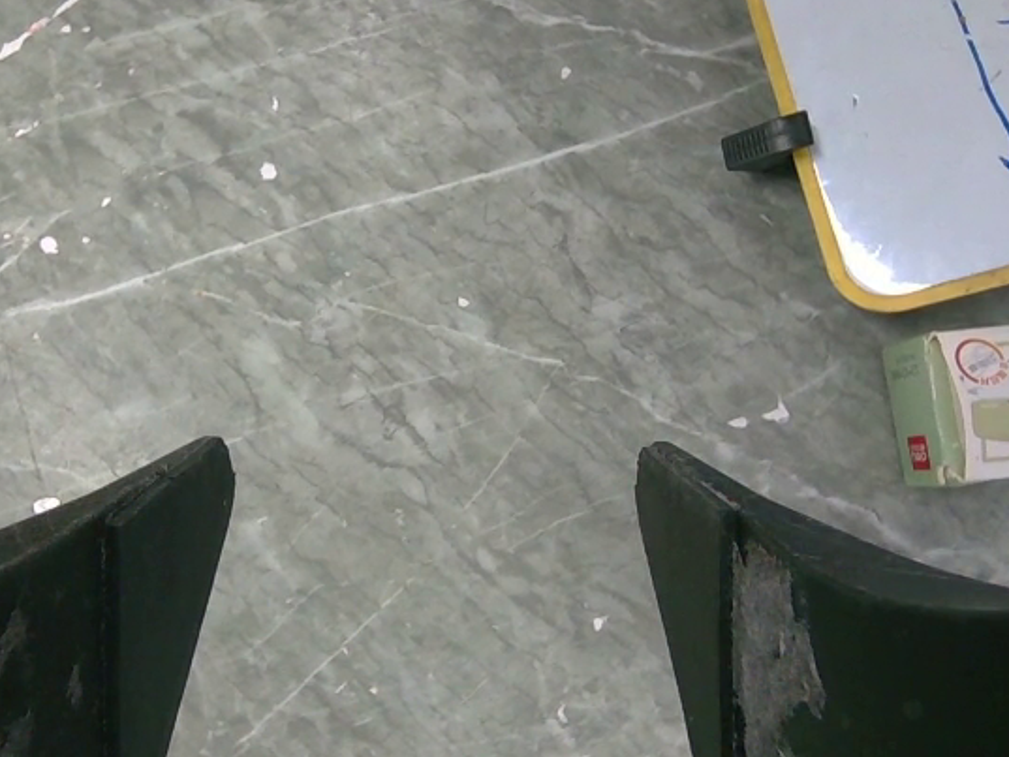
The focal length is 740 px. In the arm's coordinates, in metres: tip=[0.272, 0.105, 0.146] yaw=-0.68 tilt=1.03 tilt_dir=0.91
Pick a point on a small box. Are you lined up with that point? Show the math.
Small box: at (966, 387)
Where the gripper would land, going straight down: (459, 462)
Offset right in the picture ~ 0.176 m
Offset up in the picture ~ 0.026 m
Picture right, in the arm's axes = (cos(yaw), sin(yaw)) = (cos(-0.68), sin(-0.68)) = (0.778, -0.629)
Picture up, in the arm's axes = (-sin(yaw), cos(yaw)) = (0.629, 0.778)
Move = offset right * picture right + offset up * picture up = 0.176 * (0.778, -0.629) + 0.026 * (0.629, 0.778) = (0.153, -0.090) m
Goal = tip + move = (0.272, 0.105) + (0.153, -0.090) = (0.425, 0.015) m
Length of the move = sqrt(0.153**2 + (-0.090)**2) = 0.178 m
Lined up (within 0.02 m)? 0.178 >= 0.02, so no
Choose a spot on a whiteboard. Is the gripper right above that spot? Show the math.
Whiteboard: at (908, 23)
Where the gripper would land, going straight down: (459, 462)
Offset right in the picture ~ 0.159 m
Offset up in the picture ~ 0.155 m
Picture right, in the arm's axes = (cos(yaw), sin(yaw)) = (cos(-0.68), sin(-0.68)) = (0.778, -0.629)
Picture up, in the arm's axes = (-sin(yaw), cos(yaw)) = (0.629, 0.778)
Move = offset right * picture right + offset up * picture up = 0.159 * (0.778, -0.629) + 0.155 * (0.629, 0.778) = (0.221, 0.021) m
Goal = tip + move = (0.272, 0.105) + (0.221, 0.021) = (0.493, 0.126) m
Length of the move = sqrt(0.221**2 + 0.021**2) = 0.222 m
Lined up (within 0.02 m)? 0.222 >= 0.02, so no
